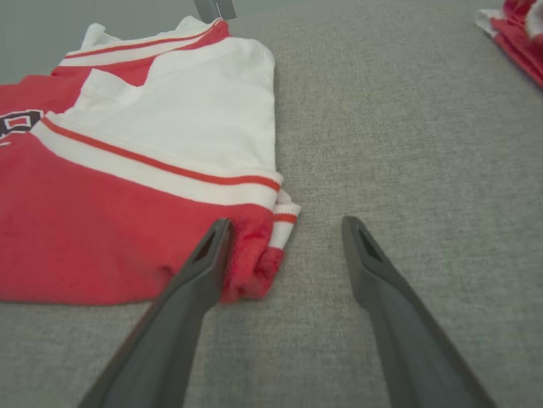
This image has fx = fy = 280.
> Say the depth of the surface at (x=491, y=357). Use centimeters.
7.6 centimeters.
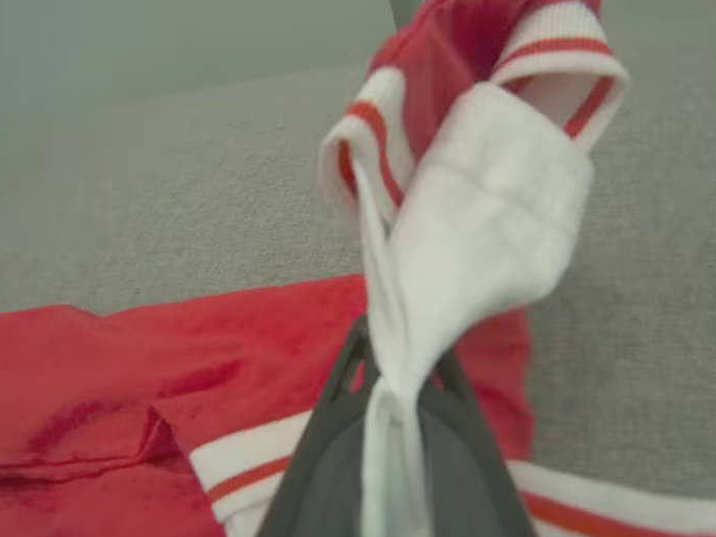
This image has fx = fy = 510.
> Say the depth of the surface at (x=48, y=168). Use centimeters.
37.2 centimeters.
